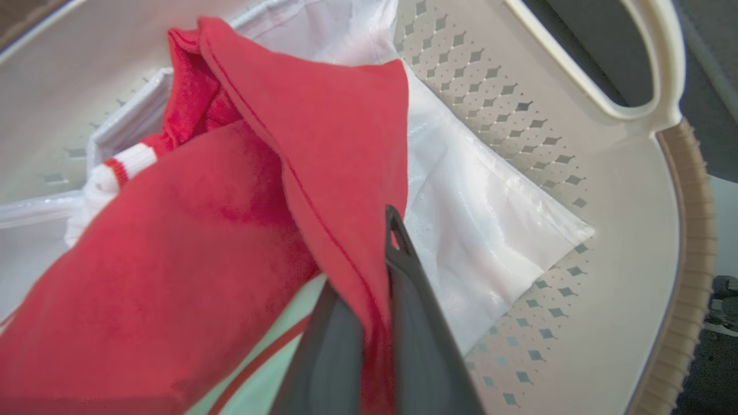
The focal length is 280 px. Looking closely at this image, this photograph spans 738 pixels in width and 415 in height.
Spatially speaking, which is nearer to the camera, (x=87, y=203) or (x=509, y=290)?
(x=87, y=203)

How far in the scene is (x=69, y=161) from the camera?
9.6cm

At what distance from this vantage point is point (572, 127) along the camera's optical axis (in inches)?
5.42

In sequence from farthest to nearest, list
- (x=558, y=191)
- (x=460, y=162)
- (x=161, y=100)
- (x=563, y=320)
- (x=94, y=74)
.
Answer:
(x=460, y=162) → (x=558, y=191) → (x=563, y=320) → (x=161, y=100) → (x=94, y=74)

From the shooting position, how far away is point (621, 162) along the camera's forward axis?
0.421 ft

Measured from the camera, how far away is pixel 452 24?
0.141m

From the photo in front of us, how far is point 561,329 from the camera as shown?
136 mm

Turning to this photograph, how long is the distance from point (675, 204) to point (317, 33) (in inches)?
7.31

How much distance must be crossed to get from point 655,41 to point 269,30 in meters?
0.157

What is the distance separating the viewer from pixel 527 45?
0.416 ft

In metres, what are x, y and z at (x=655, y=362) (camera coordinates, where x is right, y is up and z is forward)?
(0.109, -0.063, 0.100)

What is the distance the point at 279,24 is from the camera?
13.2 centimetres

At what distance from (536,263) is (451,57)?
0.435 feet

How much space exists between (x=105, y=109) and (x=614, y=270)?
0.747 ft

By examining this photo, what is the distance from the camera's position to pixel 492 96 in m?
0.157

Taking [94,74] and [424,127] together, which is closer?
[94,74]

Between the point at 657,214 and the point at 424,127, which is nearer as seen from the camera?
the point at 657,214

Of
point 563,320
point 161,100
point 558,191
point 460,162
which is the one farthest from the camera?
point 460,162

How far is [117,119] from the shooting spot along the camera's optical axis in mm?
102

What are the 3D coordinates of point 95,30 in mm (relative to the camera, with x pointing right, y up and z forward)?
(-85, 52, 81)

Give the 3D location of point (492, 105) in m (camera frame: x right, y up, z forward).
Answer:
(0.071, 0.054, 0.161)

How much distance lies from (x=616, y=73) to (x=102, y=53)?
0.355m

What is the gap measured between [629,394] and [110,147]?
22.2 centimetres
